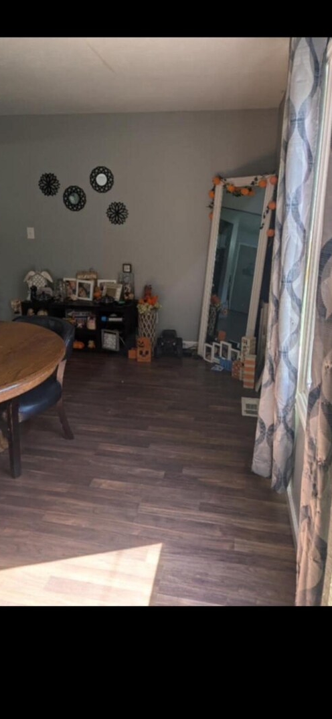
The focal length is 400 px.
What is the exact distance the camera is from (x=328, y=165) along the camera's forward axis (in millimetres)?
849

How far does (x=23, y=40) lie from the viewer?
2097 mm

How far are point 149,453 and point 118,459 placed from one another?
0.63 ft

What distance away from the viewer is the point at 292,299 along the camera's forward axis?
1.77 m

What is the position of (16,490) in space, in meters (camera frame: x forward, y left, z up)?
(2.16, 0.78, -0.68)

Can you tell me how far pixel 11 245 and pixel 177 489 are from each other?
11.9ft

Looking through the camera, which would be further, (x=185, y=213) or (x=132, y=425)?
(x=185, y=213)

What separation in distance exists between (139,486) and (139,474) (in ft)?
0.33

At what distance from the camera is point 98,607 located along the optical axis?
4.89 feet

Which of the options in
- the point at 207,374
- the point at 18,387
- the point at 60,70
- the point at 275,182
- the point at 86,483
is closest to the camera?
the point at 18,387

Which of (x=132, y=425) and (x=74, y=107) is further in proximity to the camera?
(x=74, y=107)

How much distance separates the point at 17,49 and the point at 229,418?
2.75 meters

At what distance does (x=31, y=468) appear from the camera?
234cm

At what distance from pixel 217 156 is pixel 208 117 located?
37cm

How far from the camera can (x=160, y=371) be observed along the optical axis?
3799 mm

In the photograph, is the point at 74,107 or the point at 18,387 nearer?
the point at 18,387

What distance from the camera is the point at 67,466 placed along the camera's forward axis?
2.35m

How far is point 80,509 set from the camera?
2024mm

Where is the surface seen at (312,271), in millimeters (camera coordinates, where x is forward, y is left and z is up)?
(1753, -658, 398)

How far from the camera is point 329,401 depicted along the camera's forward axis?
2.89 feet

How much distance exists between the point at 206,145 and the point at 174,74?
1.15 metres

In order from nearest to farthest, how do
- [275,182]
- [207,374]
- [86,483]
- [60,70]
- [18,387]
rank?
[18,387], [86,483], [60,70], [275,182], [207,374]

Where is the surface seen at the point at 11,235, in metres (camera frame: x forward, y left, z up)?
(4.50, 1.78, 1.43)
